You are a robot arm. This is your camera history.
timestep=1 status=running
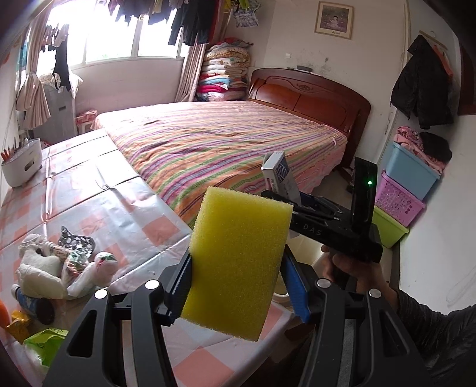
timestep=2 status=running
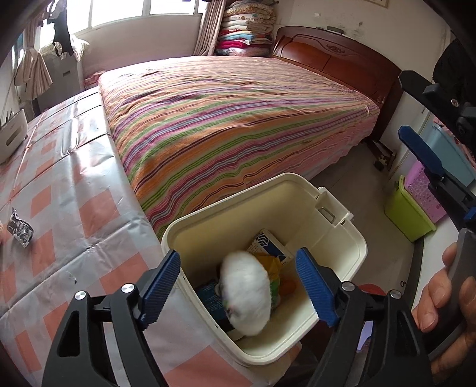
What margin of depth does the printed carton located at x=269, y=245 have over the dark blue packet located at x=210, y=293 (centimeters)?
6.5 cm
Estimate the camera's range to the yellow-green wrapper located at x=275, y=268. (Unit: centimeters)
29.1 cm
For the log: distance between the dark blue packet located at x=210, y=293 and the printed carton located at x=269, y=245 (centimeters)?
13.5 cm
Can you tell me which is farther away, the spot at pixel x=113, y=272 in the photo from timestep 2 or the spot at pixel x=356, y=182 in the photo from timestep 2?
The spot at pixel x=356, y=182 in the photo from timestep 2
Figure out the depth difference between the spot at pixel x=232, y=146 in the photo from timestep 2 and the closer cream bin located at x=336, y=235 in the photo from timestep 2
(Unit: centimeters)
10.0 cm
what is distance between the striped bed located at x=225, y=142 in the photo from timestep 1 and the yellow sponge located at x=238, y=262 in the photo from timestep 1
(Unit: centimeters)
65.2 cm
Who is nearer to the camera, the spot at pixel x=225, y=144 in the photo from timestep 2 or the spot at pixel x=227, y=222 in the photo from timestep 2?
The spot at pixel x=227, y=222 in the photo from timestep 2
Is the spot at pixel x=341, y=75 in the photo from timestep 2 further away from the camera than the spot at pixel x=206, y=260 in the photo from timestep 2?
Yes
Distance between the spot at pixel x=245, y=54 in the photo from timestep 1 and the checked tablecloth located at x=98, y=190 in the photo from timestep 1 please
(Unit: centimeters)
282.9 cm
